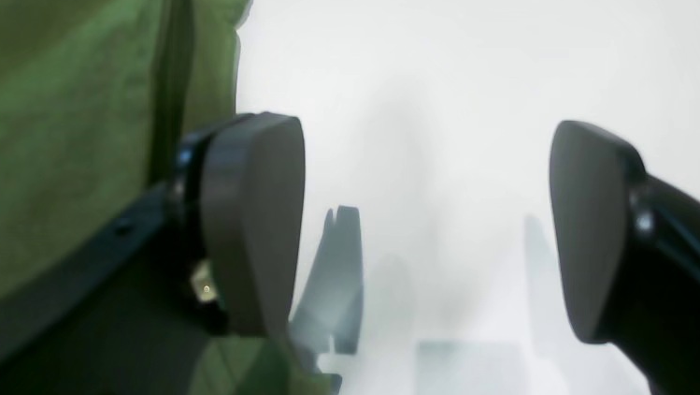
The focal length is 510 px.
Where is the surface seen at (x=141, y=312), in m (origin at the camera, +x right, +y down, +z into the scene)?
(-0.029, 0.016, 0.077)

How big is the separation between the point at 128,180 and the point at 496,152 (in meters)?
0.119

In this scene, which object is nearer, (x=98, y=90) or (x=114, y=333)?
(x=114, y=333)

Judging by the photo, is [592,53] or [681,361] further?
[592,53]

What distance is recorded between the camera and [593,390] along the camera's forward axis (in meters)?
0.167

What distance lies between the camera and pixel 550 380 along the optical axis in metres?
0.169

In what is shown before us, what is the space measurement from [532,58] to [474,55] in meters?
0.022

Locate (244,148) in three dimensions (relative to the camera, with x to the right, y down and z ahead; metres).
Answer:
(-0.017, -0.008, 0.087)

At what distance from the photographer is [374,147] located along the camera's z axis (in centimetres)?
18.0

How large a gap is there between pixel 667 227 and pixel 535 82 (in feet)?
0.397

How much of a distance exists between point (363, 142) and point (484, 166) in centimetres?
4.4

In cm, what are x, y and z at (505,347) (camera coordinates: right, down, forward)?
(5.4, 5.2, 17.1)

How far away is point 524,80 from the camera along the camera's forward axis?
7.06 inches

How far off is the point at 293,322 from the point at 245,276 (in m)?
0.093

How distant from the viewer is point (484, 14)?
183 millimetres

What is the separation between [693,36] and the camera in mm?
178

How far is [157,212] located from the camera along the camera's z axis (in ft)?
0.284

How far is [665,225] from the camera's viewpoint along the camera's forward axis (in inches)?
2.74

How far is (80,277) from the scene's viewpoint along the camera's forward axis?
7.2 cm
